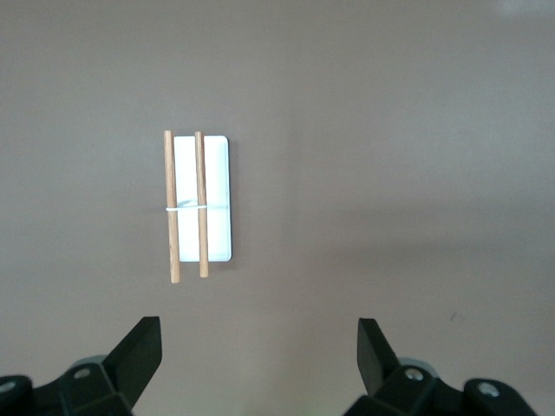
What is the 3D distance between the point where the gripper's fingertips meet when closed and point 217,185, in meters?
0.494

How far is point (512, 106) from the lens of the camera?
0.631 m

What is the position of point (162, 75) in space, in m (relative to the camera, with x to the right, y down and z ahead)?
(-0.221, -0.255, 0.627)

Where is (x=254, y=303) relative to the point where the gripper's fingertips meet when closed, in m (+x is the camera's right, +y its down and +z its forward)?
(-0.042, 0.123, 0.514)

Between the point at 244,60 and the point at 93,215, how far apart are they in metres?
0.419

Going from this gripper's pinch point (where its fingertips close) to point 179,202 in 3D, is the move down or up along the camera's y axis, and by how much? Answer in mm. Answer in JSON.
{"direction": "up", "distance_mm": 80}

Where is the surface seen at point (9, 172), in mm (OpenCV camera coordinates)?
(-526, -77, 648)

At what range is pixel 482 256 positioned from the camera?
665 millimetres

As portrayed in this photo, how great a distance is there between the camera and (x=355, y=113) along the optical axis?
0.634 metres

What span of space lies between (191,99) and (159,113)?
0.219ft

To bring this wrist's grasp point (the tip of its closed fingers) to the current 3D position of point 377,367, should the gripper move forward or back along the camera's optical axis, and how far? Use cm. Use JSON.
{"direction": "back", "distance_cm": 4.7}

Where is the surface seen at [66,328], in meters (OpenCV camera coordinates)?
(-0.440, 0.239, 0.685)

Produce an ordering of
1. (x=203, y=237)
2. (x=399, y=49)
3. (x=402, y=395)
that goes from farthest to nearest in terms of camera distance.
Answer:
(x=399, y=49) → (x=203, y=237) → (x=402, y=395)

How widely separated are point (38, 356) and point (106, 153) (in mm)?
448

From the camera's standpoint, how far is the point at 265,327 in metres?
0.684

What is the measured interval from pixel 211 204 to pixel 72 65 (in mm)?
369

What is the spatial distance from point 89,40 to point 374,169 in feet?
1.923

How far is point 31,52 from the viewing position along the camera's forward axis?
62.2 cm

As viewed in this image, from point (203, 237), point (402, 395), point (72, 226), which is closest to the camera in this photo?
point (402, 395)

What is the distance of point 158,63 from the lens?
62.4 centimetres

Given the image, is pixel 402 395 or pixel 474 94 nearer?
pixel 402 395

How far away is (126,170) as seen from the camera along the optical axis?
25.50 inches

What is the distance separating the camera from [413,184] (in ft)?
2.131

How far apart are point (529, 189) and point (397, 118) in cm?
29.6

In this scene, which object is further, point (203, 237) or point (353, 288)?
point (353, 288)

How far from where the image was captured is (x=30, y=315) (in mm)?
682
